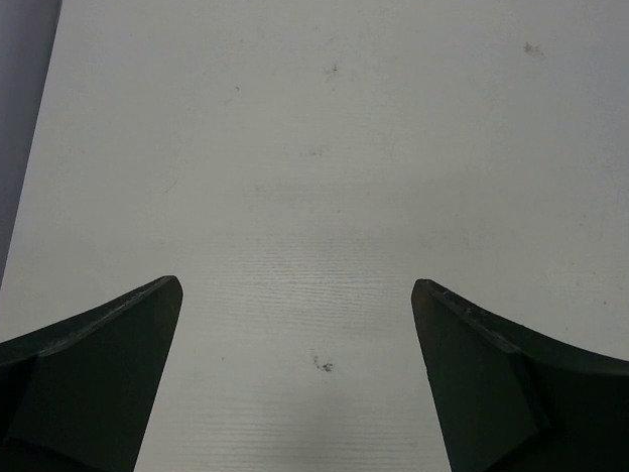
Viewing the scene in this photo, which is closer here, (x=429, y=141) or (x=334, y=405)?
(x=334, y=405)

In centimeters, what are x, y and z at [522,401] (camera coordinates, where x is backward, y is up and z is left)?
(-7.3, -3.1, -3.9)

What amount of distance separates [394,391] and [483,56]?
315 mm

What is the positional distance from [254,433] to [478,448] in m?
0.246

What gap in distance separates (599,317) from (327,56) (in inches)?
12.88

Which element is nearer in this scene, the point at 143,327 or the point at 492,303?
the point at 143,327

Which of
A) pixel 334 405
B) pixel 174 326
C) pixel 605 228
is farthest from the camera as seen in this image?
pixel 605 228

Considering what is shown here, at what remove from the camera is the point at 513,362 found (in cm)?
7.6

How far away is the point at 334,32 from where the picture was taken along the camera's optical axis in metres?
0.387

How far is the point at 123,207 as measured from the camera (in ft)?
1.145

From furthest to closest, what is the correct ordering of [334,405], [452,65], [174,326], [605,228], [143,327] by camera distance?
1. [452,65]
2. [605,228]
3. [334,405]
4. [174,326]
5. [143,327]

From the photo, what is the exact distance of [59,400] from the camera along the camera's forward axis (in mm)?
79

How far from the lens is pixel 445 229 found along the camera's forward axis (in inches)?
13.13

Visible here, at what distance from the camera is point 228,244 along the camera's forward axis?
1.106 feet

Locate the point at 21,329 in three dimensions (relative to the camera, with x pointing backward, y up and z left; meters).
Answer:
(-0.325, -0.079, 0.247)

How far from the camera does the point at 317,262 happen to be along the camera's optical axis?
13.01 inches

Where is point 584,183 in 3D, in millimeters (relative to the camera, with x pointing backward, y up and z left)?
(-339, 46, -233)

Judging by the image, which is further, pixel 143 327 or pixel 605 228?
pixel 605 228

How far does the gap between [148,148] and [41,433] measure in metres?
0.329

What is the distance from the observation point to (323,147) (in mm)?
356

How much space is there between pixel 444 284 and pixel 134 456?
264 mm

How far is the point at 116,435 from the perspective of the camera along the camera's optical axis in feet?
0.331

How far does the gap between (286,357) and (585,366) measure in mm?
267
